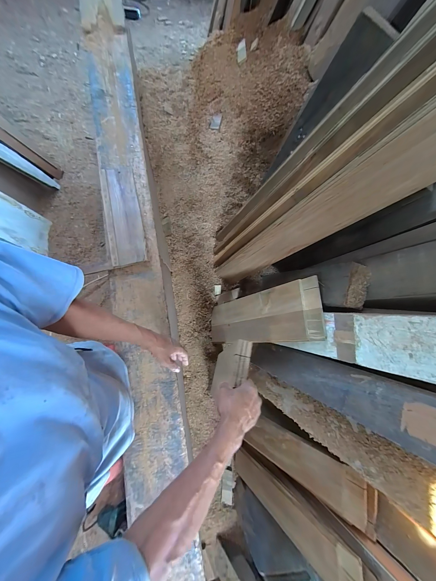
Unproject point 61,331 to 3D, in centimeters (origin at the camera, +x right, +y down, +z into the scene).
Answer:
(-31.7, 8.3, 44.0)

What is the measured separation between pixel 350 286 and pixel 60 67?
258.0 centimetres

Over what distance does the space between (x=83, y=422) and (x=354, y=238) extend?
874mm

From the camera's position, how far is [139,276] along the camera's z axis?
2.424ft

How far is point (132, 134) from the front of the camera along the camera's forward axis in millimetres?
866

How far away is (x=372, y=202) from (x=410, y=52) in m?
0.253

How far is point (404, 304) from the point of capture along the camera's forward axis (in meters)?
0.556

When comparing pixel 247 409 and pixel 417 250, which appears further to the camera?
pixel 417 250

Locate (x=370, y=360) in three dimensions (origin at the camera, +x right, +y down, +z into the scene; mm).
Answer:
(354, 162, 505)

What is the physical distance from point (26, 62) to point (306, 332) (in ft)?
8.811

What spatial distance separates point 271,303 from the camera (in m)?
0.774

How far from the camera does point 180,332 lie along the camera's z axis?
1.121 meters

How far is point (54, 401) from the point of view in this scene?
0.882 ft

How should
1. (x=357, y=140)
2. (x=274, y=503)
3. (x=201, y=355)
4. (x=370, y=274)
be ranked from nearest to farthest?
(x=357, y=140)
(x=370, y=274)
(x=274, y=503)
(x=201, y=355)

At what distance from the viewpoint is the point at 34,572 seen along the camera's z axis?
186 millimetres

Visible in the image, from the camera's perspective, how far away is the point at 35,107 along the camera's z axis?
1.578 metres

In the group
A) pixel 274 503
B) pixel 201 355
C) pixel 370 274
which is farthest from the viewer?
pixel 201 355

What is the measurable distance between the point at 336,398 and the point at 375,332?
0.209 m

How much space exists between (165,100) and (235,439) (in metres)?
1.485

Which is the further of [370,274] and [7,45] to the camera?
[7,45]

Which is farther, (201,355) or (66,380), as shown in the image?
(201,355)

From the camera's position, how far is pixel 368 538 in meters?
0.537

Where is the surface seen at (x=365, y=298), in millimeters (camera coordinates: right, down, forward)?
(408, 22, 601)
